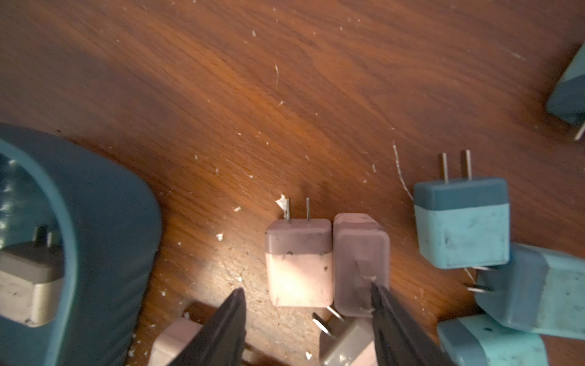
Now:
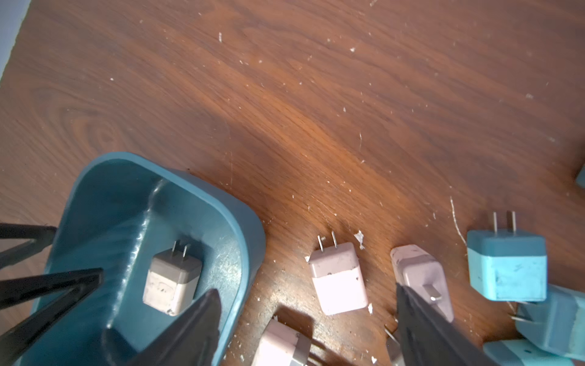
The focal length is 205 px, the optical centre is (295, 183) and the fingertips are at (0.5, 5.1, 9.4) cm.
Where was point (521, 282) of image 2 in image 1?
[477, 242]
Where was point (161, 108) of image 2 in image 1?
[14, 48]
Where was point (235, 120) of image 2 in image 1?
[112, 59]
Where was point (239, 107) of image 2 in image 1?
[117, 40]
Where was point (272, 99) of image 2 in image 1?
[159, 26]
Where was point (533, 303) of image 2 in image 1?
[494, 267]
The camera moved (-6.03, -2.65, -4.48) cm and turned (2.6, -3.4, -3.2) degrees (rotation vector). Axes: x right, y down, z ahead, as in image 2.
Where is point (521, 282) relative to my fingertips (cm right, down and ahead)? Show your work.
In image 1: (477, 242)
Lens distortion: small
Without the rotation = (477, 242) rotated by (-2.6, 3.4, 3.2) degrees = (499, 267)
Shift in x = 499 - 521 = -22 px
Pixels from centre = 499 - 295 = 204 px
Depth = (focal length * move right - pixels from centre * move ahead) / shift = (205 * (-6.03) - 204 * (-4.48)) / (-22) = (-1236.15 - (-913.92)) / (-22) = -322.23 / (-22) = 14.6 cm
Right of the camera: about 16.2 cm
Down from the camera: about 6.6 cm
Offset = (right, down, depth) - fingertips = (16.2, 6.6, 14.6) - (0.5, 5.1, 9.4) = (15.7, 1.5, 5.2) cm
If I closed now, would that point be between the fingertips? no
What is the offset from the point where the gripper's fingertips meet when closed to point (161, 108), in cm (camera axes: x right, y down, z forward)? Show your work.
In image 1: (14, 48)
Lens distortion: small
Without the rotation = (14, 48) rotated by (-2.6, 3.4, 3.2) degrees = (60, 56)
Shift in x = 60 - 161 = -101 px
Pixels from centre = 60 - 295 = -235 px
Depth = (focal length * move right - pixels from centre * move ahead) / shift = (205 * (-6.03) - (-235) * (-4.48)) / (-101) = (-1236.15 - 1052.8) / (-101) = -2288.95 / (-101) = 22.7 cm
Right of the camera: about -14.9 cm
Down from the camera: about -7.8 cm
Offset = (right, down, depth) - fingertips = (-14.9, -7.8, 22.7) - (0.5, 5.1, 9.4) = (-15.4, -12.9, 13.3) cm
If I closed now, would that point be between the fingertips? no
